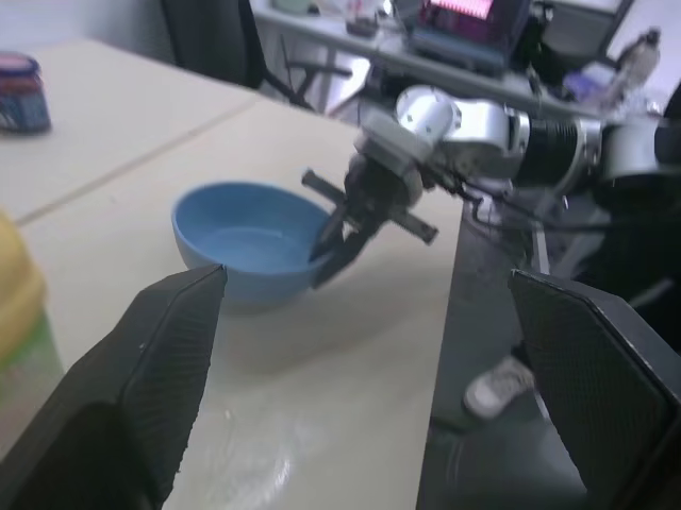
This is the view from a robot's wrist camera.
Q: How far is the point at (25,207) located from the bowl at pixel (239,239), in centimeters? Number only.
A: 20.9
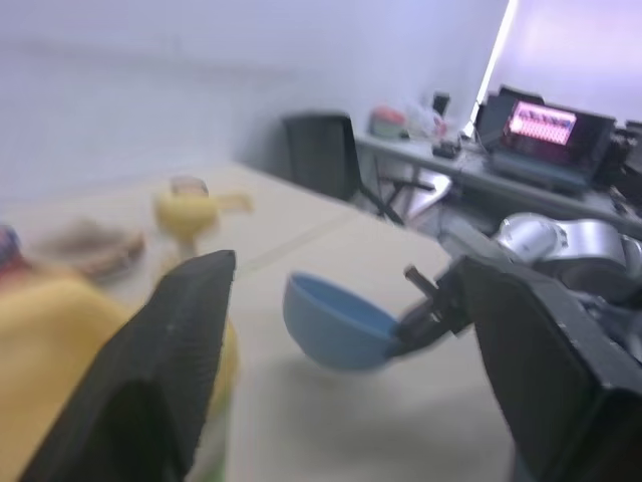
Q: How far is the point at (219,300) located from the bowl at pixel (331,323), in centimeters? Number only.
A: 24.4
